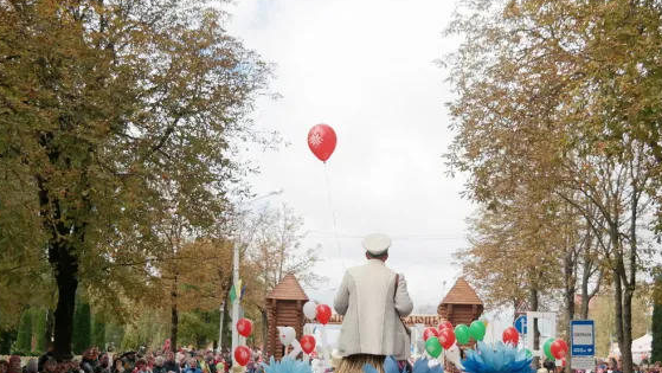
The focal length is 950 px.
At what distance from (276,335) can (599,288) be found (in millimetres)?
15837

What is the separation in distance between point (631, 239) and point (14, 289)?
18.2 m

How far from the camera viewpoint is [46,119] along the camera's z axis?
52.4 feet

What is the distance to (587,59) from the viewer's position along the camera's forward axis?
2024 centimetres

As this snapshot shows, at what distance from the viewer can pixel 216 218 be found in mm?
26294

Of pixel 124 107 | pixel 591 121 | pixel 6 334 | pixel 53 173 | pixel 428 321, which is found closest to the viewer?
pixel 591 121

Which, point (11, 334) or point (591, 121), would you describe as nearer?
point (591, 121)

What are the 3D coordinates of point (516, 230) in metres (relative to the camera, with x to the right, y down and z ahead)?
(7.48, 1.76, 37.77)

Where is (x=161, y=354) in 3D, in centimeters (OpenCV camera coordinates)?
(-502, 500, 2836)

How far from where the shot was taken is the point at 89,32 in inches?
947

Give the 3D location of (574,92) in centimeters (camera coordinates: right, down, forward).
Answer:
(432, -166, 1661)

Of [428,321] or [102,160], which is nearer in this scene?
[102,160]

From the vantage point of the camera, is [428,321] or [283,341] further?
[428,321]

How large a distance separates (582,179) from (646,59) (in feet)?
49.9

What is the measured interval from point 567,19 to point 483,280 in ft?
108

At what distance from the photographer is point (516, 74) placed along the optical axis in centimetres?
2393

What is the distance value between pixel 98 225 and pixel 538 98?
423 inches

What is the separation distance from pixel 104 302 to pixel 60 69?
33.6 ft

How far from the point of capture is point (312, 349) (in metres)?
23.8

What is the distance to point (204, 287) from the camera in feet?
122

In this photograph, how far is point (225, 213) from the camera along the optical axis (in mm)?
27085

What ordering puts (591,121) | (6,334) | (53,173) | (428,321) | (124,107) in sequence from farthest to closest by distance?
(6,334), (428,321), (124,107), (53,173), (591,121)

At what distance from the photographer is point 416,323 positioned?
4240 centimetres
